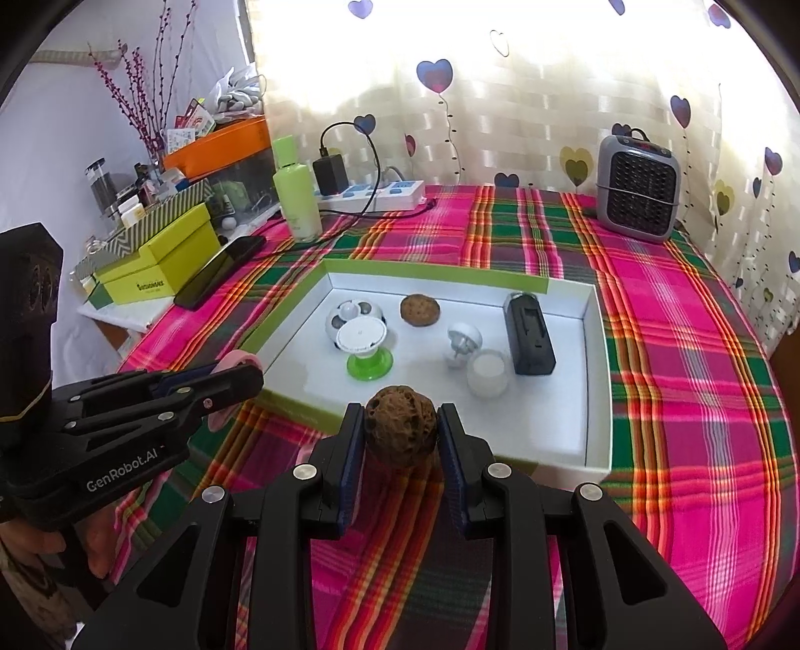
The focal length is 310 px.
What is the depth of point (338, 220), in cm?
44.4
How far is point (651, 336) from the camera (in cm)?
19.0
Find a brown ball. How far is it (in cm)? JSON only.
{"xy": [401, 418], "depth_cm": 10.5}
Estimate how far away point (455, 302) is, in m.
0.255
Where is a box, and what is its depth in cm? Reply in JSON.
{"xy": [165, 262], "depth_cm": 35.9}
